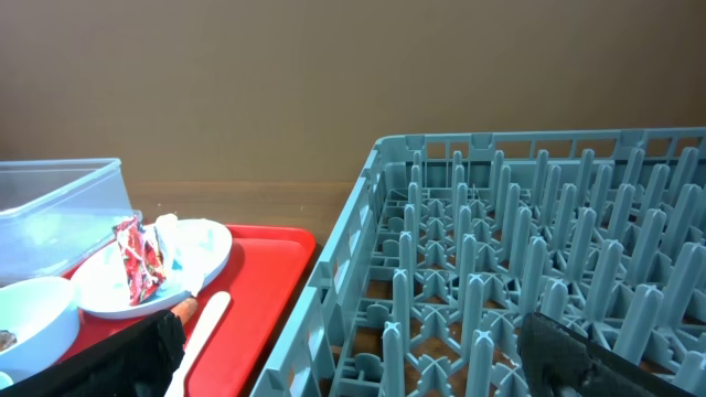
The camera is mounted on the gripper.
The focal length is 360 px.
> Guess how far the spot at (243, 220) is from the lens. (Unit: centimetres)
55.7 cm.
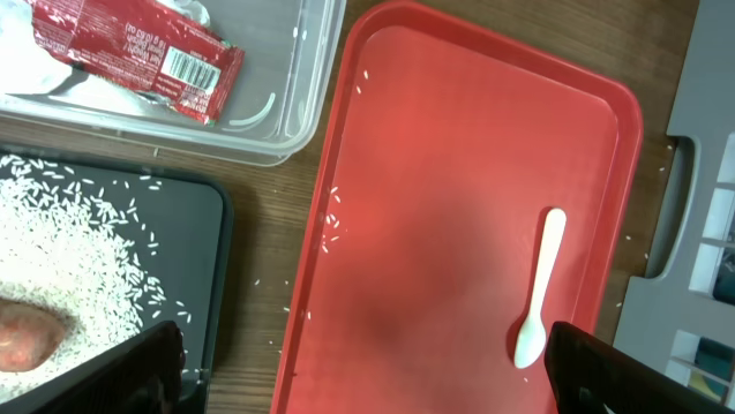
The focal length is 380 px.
> Guess how far the spot at (353, 52) is from the lens. (Unit: centimetres)
27.8 cm.
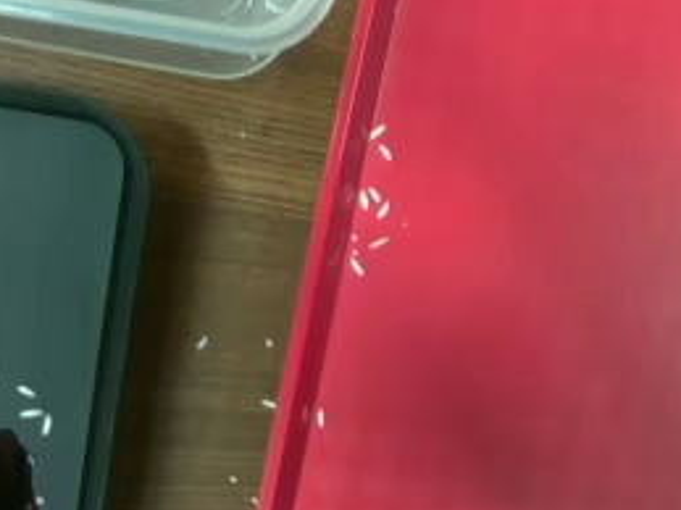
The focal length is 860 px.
> Guess how far the spot at (621, 361) is from the lens. (Unit: centimetres)
32.5 cm.
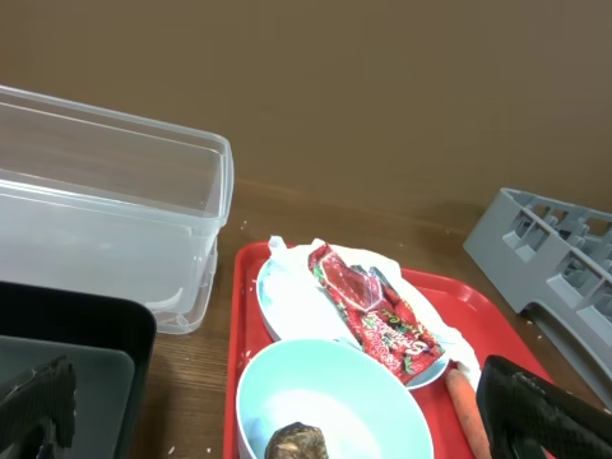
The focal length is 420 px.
> Guess how far the spot at (425, 314) is from the lens. (Unit: centimetres)
39.3 cm.
